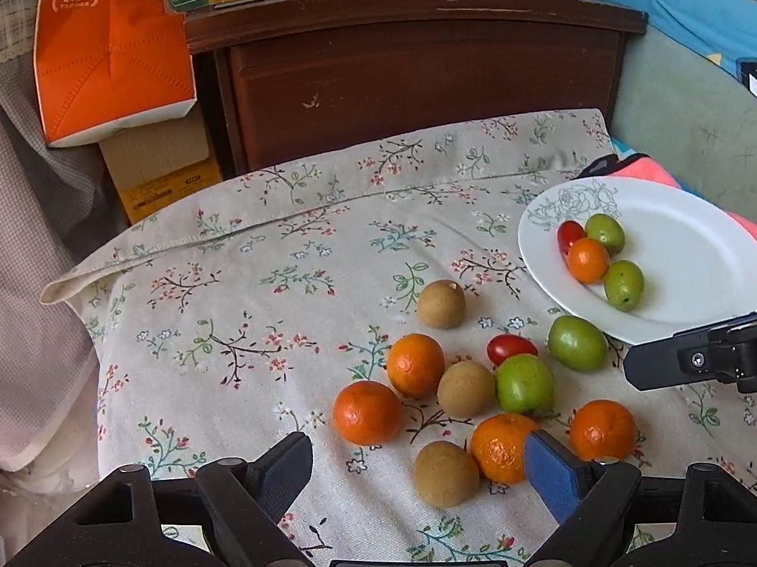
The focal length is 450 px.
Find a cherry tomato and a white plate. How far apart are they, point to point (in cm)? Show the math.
Cherry tomato: at (511, 348), depth ≈ 23.2 cm
White plate: at (705, 250), depth ≈ 30.2 cm
Offset in the image plane ≈ 19.1 cm
Depth offset = 30.2 − 23.2 = 7.0 cm
Total distance = √(offset in the image plane² + depth offset²) = √(19.1² + 7.0²) = 20.3 cm
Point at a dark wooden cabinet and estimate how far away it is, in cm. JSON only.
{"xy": [419, 75], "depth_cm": 36.8}
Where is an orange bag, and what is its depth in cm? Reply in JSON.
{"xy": [111, 34], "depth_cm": 29.4}
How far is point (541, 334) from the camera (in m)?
0.260
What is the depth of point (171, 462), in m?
0.197
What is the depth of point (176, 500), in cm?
8.1
